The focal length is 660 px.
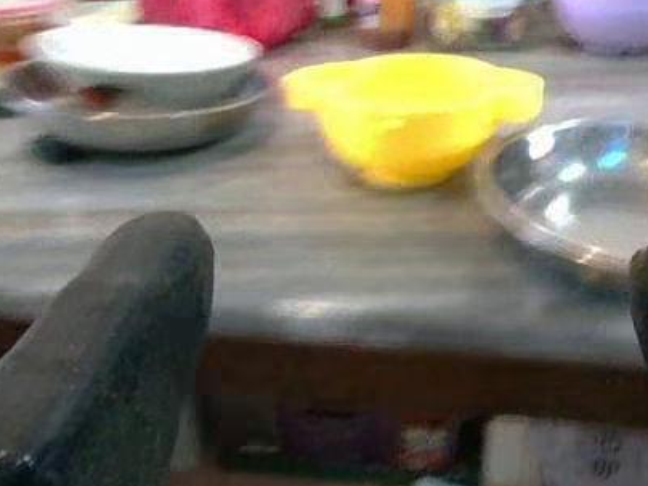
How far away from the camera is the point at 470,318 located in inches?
11.21

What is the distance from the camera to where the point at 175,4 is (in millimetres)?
649

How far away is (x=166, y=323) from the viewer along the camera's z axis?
0.269ft

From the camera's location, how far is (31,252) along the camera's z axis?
0.35 metres

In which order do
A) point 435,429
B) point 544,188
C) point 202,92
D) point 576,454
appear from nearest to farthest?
1. point 544,188
2. point 202,92
3. point 576,454
4. point 435,429

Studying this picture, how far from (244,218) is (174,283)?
0.938 feet

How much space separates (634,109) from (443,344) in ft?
0.96

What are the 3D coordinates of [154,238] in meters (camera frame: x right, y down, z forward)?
(-0.023, -0.001, 0.091)

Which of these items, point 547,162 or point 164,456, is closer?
point 164,456

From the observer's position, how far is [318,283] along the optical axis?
31.1 centimetres

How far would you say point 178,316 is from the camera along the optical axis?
0.09 m

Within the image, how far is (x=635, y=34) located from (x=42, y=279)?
1.737 feet

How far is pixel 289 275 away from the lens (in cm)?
31.9

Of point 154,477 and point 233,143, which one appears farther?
point 233,143

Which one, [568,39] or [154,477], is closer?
[154,477]

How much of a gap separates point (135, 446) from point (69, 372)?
14 millimetres

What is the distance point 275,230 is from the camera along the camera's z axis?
0.36 meters

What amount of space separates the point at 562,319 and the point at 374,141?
14.2 cm

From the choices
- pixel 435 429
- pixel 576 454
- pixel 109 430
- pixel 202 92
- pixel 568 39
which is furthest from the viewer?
pixel 435 429

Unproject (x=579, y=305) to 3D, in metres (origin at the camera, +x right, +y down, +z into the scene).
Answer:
(0.113, 0.028, 0.279)

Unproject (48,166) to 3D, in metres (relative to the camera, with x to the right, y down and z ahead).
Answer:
(-0.182, -0.052, 0.448)

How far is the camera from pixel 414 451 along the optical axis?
3.374 feet

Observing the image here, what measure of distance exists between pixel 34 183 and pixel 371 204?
8.60 inches
